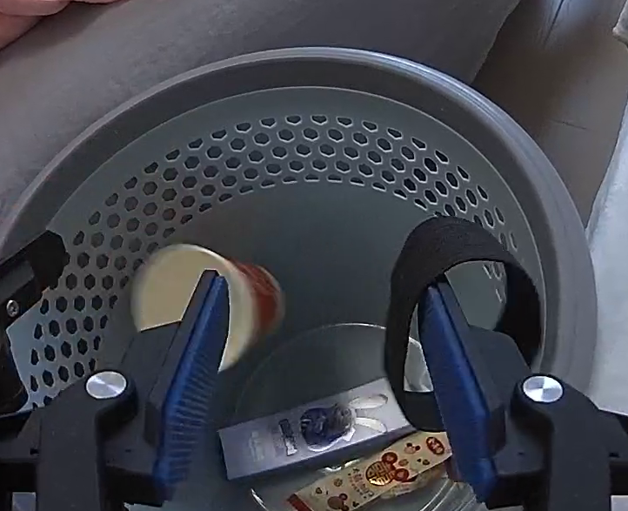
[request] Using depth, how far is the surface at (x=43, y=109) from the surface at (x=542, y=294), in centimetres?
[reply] around 27.5 centimetres
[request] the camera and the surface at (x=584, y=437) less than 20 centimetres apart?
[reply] yes
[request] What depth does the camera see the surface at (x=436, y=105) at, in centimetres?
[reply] around 22.6 centimetres
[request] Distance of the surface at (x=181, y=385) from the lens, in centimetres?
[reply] around 9.2 centimetres
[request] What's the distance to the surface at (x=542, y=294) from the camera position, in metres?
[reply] around 0.177 metres
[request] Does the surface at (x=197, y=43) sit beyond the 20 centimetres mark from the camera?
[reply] yes
